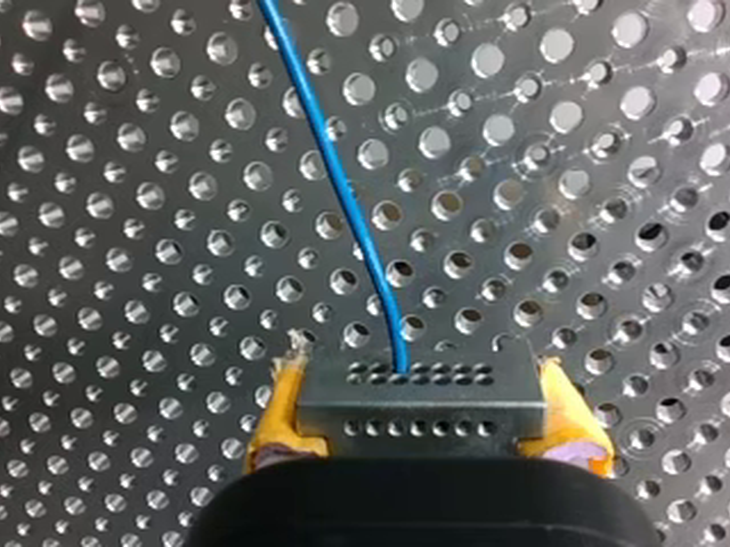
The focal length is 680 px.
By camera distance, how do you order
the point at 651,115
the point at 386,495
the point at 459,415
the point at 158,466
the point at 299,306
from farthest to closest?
1. the point at 158,466
2. the point at 299,306
3. the point at 651,115
4. the point at 459,415
5. the point at 386,495

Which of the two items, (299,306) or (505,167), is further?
(299,306)

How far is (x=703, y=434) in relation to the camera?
22.3 cm

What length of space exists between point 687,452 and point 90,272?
22.0cm

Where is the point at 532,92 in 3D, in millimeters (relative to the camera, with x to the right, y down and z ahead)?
(50, -54, 203)

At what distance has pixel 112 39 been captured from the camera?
0.746 feet

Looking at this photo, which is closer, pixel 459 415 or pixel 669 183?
pixel 459 415

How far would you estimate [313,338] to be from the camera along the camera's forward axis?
24.6 cm

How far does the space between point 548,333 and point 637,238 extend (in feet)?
0.137

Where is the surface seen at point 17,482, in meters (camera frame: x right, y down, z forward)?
(-0.147, 0.089, 0.300)

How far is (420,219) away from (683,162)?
8.0cm

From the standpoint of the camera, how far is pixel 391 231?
225mm

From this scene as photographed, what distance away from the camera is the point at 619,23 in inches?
7.50

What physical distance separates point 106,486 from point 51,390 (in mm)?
46

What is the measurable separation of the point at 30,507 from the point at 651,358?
0.263 metres

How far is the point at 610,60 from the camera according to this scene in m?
0.194

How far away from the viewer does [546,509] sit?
7.7cm

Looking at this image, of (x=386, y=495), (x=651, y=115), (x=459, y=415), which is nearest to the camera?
(x=386, y=495)

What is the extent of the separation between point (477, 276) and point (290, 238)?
64mm

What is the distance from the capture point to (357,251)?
230mm

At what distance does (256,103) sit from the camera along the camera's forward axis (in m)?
0.222

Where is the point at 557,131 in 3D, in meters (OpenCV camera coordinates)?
(0.057, -0.043, 0.203)
